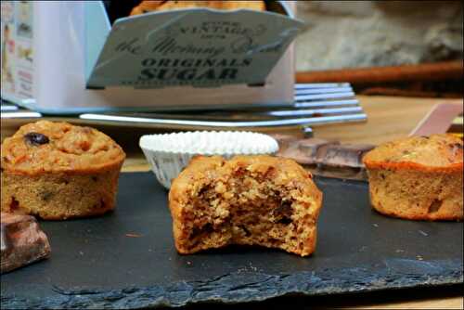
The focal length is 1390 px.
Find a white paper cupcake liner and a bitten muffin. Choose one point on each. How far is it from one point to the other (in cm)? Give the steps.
White paper cupcake liner: pixel (199, 144), depth ≈ 73.8 cm
Bitten muffin: pixel (245, 205), depth ≈ 59.6 cm
Difference in the image plane ≈ 3.6 cm
Depth difference = 73.8 - 59.6 = 14.2 cm
Total distance = √(difference in the image plane² + depth difference²) = √(3.6² + 14.2²) = 14.6 cm
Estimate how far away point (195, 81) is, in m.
0.858
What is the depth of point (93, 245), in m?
0.606
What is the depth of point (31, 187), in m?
0.653
